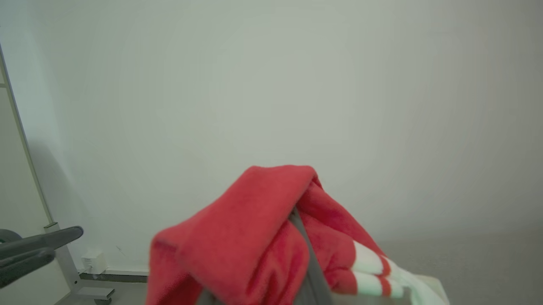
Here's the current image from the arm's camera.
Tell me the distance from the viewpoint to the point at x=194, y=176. Around 0.771 m.
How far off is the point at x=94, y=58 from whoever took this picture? Roughly 0.721 m.
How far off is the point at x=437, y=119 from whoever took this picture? About 0.592 m from the camera.
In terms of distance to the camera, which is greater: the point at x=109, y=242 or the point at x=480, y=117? It's the point at x=109, y=242.
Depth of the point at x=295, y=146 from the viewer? Estimated at 0.685 m.
